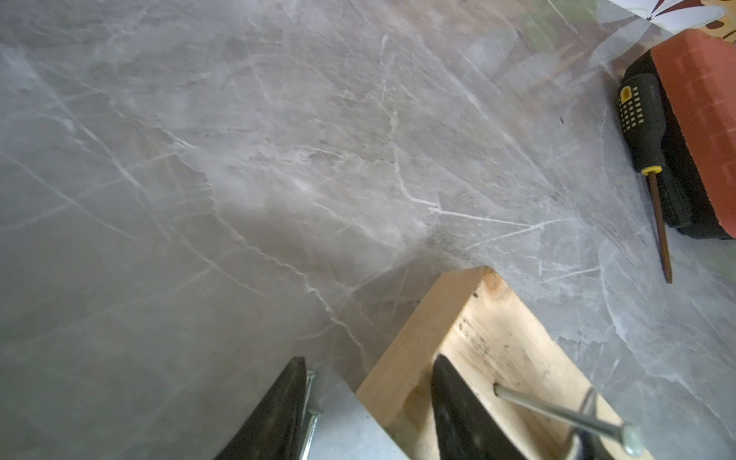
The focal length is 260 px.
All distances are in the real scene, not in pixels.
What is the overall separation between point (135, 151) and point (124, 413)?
0.335 feet

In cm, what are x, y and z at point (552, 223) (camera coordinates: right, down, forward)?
(14.4, -0.3, 19.9)

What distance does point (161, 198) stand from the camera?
0.388 feet

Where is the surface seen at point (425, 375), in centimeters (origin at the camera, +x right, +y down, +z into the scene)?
(2.2, 5.2, 9.7)

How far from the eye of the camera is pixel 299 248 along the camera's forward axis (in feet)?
0.435

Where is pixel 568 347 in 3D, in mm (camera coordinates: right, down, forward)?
(136, 76, 174)

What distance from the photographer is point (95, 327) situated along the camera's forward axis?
0.100m

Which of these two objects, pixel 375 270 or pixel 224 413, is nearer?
pixel 224 413

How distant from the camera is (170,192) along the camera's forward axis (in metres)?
0.120

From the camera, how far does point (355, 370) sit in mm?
127

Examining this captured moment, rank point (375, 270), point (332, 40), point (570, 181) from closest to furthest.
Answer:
point (375, 270) → point (332, 40) → point (570, 181)

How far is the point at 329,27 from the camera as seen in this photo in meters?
0.175

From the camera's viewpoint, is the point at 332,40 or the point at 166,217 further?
the point at 332,40

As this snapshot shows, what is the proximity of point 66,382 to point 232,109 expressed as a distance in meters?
0.127

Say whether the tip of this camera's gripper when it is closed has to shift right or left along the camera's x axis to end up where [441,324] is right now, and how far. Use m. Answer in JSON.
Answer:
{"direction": "right", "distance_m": 0.032}

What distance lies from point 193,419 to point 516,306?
14.4 centimetres

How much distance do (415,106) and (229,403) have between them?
0.190 m

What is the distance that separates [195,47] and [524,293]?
0.794 ft

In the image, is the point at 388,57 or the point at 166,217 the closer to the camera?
the point at 166,217

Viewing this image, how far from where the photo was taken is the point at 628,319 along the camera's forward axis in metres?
0.201

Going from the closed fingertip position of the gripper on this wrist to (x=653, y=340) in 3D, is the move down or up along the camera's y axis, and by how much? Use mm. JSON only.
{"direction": "down", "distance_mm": 34}

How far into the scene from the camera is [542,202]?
202 millimetres

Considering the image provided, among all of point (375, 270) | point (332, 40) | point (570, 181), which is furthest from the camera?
point (570, 181)

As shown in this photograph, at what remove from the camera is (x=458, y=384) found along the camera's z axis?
0.079m

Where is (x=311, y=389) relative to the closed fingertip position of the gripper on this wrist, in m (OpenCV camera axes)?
(-0.026, 0.020, 0.024)

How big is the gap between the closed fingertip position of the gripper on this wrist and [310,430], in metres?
0.047

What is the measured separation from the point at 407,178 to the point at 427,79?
81mm
